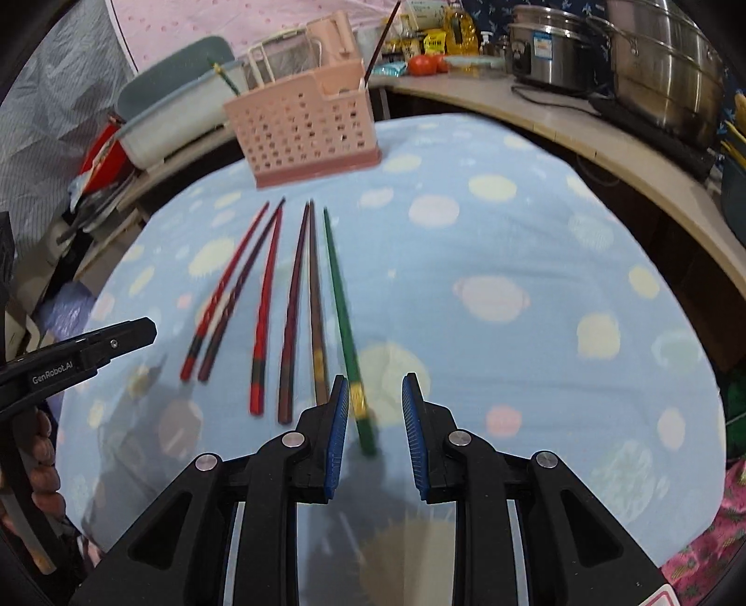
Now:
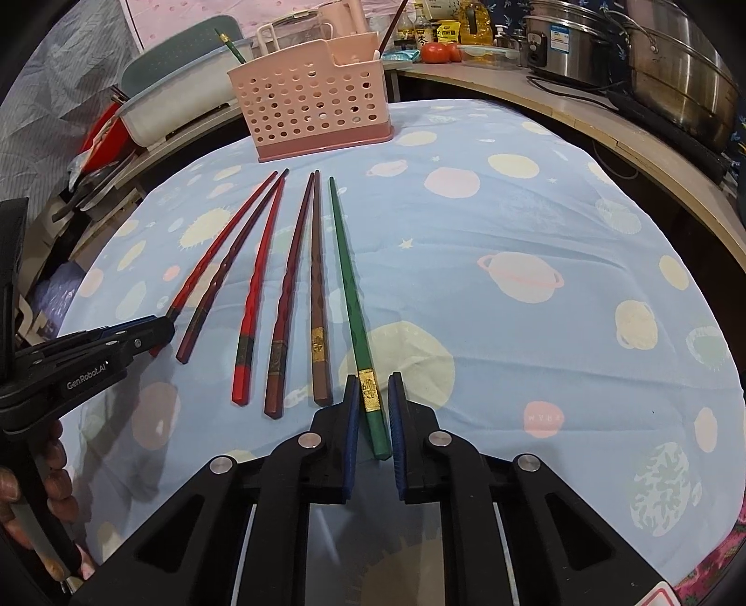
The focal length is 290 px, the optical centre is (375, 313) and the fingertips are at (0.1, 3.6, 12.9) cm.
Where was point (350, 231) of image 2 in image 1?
[342, 262]
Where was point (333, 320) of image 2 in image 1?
[329, 344]
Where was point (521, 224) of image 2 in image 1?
[495, 249]
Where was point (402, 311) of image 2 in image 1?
[388, 334]
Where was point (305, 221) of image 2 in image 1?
[303, 252]
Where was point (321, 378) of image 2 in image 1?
[322, 393]
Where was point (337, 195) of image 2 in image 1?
[330, 226]
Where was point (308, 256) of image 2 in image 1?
[307, 286]
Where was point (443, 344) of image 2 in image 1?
[423, 362]
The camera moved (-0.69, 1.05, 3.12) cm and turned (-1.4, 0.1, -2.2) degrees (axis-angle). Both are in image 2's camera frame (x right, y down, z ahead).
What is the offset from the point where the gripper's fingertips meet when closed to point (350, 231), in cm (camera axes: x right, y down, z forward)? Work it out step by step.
Same point in image 1: (342, 262)
Lens distortion: too large to triangulate
Depth ~ 20.1 cm
Right of the camera ~ -1.8 cm
Down from the camera ~ -5.9 cm
Offset = (right, down, depth) - fingertips = (-1.8, -5.9, 20.1) - (0.1, 3.6, 12.9) = (-1.9, -9.5, 7.2) cm
Is that point where the fingertips would close? no
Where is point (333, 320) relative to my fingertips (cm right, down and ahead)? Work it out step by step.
Same point in image 1: (329, 344)
Lens distortion: small
Without the rotation = (329, 344) rotated by (1.4, -0.1, 2.2) degrees = (328, 335)
Shift in y = 335 - 320 = 15 px
Pixels from centre = 335 - 313 = 22 px
Depth = (focal length * move down - pixels from centre * move ahead) / shift = (290 * 1.05 - 22 * 3.12) / 15 = (304.5 - 68.64) / 15 = 235.86 / 15 = 15.7 cm
Right of the camera = (x - centre x) * depth / focal length = (333 - 375) * 15.7 / 290 = -2.3 cm
Down from the camera = (y - centre y) * depth / focal length = (320 - 313) * 15.7 / 290 = 0.4 cm
Offset = (right, down, depth) - fingertips = (-2.3, 0.4, 15.7) - (0.1, 3.6, 12.9) = (-2.4, -3.2, 2.8) cm
Is that point where the fingertips would close? no
